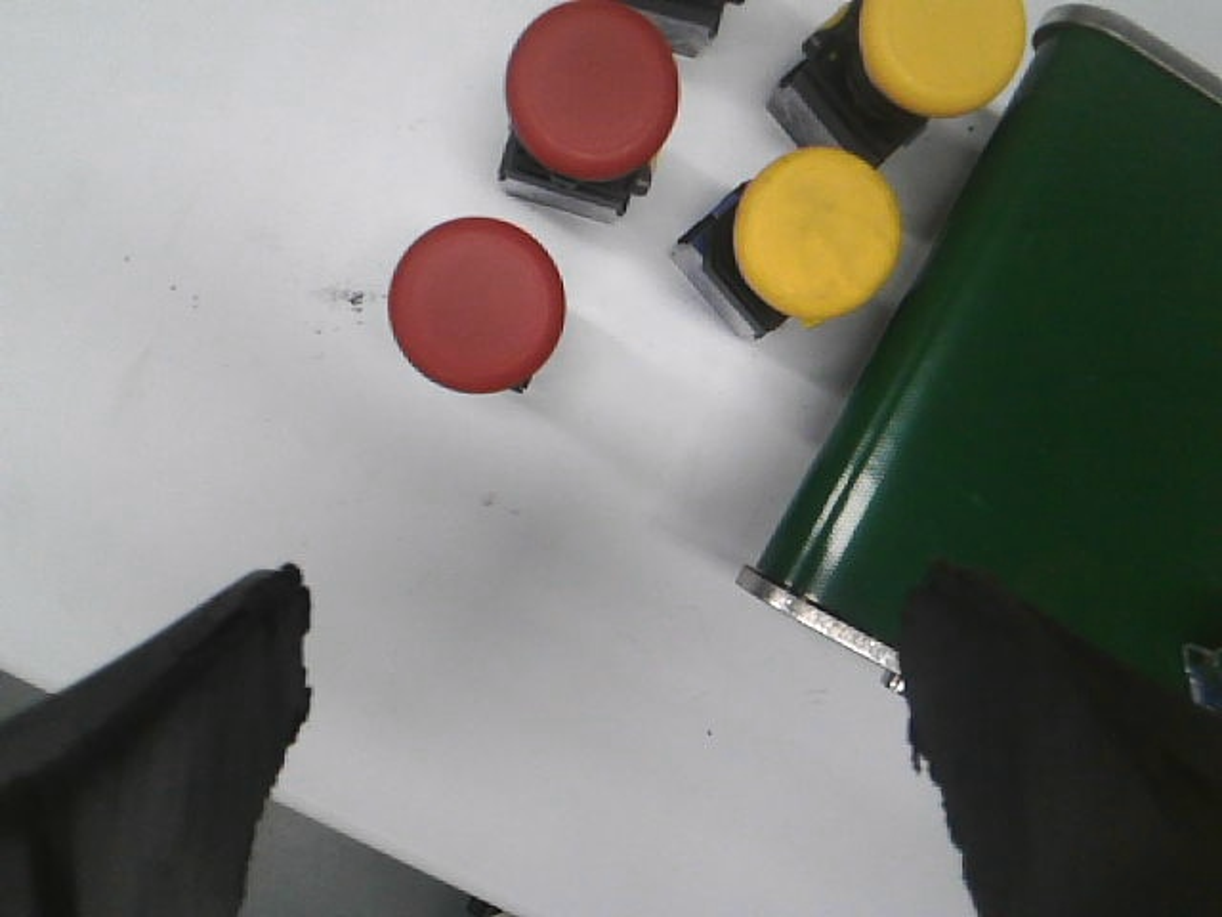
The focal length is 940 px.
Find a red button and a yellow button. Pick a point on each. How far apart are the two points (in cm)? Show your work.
Red button: pixel (592, 81), depth ≈ 20.4 cm
Yellow button: pixel (816, 220), depth ≈ 20.9 cm
Difference in the image plane ≈ 5.7 cm
Depth difference = 20.9 − 20.4 = 0.5 cm
Straight-line distance = √(difference in the image plane² + depth difference²) = √(5.7² + 0.5²) = 5.7 cm
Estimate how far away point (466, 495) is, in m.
0.279
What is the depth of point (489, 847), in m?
0.285
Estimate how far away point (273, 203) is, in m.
0.270
